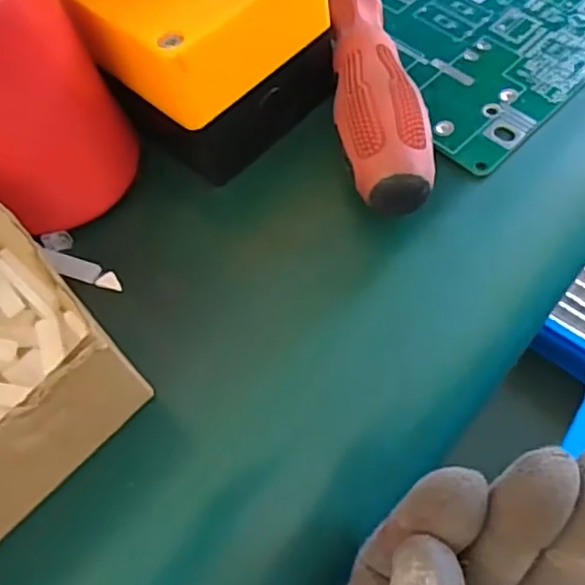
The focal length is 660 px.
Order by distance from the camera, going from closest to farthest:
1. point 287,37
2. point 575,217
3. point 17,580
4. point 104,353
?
point 104,353 < point 17,580 < point 287,37 < point 575,217

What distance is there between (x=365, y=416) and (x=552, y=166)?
124mm

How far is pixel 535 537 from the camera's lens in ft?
0.57

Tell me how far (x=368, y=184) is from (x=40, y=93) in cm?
10.8

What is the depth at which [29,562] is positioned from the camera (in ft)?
0.66

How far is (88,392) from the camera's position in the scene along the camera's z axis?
0.18 metres

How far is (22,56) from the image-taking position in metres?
0.20

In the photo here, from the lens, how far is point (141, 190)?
0.840ft

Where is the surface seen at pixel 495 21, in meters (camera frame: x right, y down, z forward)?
(0.089, -0.119, 0.280)

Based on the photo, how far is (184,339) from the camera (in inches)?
9.14

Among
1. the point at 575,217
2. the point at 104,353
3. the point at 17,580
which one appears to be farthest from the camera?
the point at 575,217

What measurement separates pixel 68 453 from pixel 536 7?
258 mm

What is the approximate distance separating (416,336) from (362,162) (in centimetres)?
6.7

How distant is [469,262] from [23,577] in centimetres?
17.8

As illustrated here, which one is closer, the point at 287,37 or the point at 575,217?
the point at 287,37

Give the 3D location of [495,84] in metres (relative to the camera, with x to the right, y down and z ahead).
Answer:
(0.082, -0.084, 0.260)

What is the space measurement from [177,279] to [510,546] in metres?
0.14

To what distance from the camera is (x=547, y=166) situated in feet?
0.82

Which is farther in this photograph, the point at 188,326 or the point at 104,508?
the point at 188,326

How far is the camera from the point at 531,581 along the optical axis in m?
0.19

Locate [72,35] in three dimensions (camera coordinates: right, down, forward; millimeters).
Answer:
(-70, -82, 214)

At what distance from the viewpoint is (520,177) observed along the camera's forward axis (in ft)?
0.81

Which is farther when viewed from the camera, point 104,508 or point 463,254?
point 463,254
